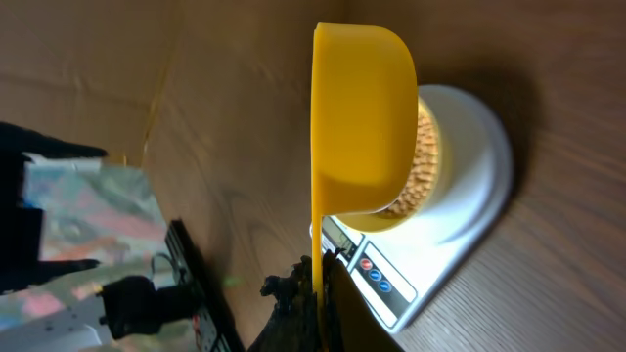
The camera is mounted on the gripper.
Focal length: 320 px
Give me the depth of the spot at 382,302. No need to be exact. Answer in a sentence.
It's roughly 31cm from the lens.
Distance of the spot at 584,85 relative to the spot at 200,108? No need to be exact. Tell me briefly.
Just about 64cm.
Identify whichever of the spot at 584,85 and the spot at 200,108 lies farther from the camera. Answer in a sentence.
It would be the spot at 200,108.
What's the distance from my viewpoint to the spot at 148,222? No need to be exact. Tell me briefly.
Close to 111cm.
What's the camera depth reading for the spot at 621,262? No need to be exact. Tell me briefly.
Roughly 20cm.
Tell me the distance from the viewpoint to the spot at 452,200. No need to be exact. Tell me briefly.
Looks like 24cm.
